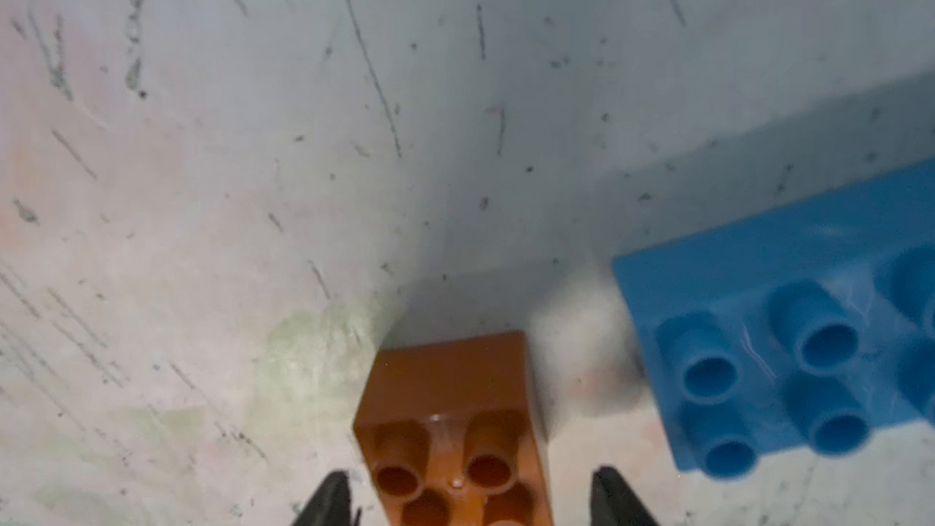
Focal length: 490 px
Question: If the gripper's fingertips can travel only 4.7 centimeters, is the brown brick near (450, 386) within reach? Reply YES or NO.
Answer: YES

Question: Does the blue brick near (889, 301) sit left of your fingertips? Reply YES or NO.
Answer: NO

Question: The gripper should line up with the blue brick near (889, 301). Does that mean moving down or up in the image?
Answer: up

